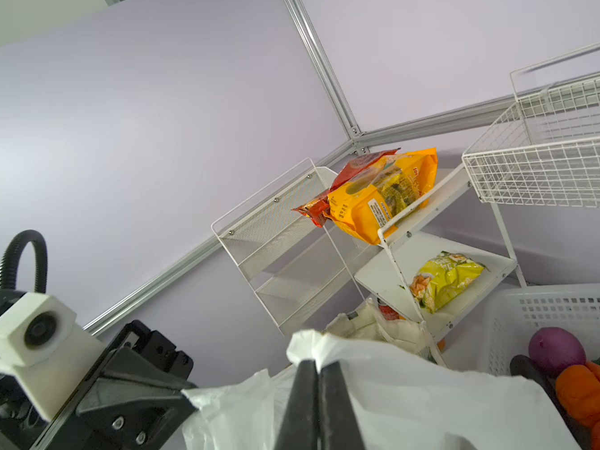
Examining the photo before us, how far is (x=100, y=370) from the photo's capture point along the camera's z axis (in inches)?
9.38

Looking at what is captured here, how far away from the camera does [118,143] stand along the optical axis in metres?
0.687

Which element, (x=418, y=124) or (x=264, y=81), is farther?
(x=264, y=81)

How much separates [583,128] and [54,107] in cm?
95.5

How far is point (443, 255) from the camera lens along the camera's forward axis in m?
0.555

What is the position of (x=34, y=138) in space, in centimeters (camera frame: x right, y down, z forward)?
(-54.0, -16.8, 63.3)

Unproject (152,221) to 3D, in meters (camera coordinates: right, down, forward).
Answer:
(-0.345, -0.010, 0.730)

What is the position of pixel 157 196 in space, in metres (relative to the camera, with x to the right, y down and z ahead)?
(-0.334, -0.066, 0.728)

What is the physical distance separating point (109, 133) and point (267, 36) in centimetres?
45.1

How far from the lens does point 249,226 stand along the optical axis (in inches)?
30.89

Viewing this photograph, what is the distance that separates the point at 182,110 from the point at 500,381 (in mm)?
776

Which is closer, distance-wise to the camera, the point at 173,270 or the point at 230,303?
the point at 173,270

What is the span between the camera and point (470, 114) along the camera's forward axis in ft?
1.704

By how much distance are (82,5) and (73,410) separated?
3.047 feet

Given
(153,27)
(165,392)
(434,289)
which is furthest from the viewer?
(153,27)

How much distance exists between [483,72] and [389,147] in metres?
0.322

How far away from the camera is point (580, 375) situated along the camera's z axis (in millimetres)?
409

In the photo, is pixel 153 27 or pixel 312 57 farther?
pixel 312 57

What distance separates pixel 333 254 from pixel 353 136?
332 millimetres

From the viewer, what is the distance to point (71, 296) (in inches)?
27.12

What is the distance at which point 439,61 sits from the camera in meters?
0.533

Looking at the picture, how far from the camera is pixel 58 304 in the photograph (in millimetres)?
213

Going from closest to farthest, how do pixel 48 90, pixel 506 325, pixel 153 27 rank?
pixel 506 325 → pixel 48 90 → pixel 153 27
